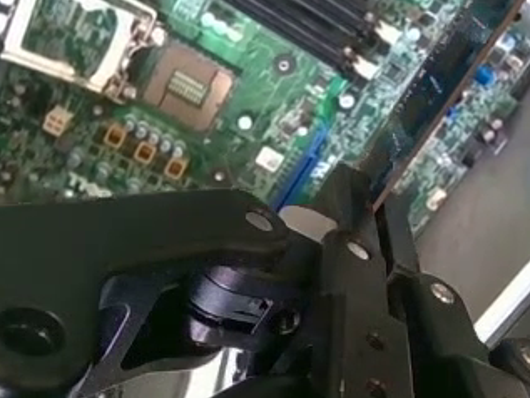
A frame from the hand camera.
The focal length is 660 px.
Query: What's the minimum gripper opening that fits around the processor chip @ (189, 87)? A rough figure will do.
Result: Probably around 4 centimetres.
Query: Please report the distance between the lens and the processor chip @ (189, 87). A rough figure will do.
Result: 36 centimetres.
